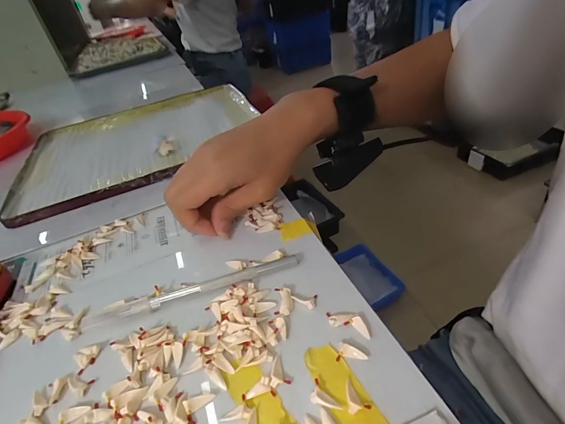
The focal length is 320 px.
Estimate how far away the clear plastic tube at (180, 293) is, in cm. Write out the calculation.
Edges: (88, 319), (298, 262)
True span ≈ 15.0 cm
Apparent span = sqrt((298 - 88)^2 + (319 - 262)^2) = 218 px
Distance from the camera = focal length * true span / apparent span = 320 * 15.0 / 218 = 22.0 cm
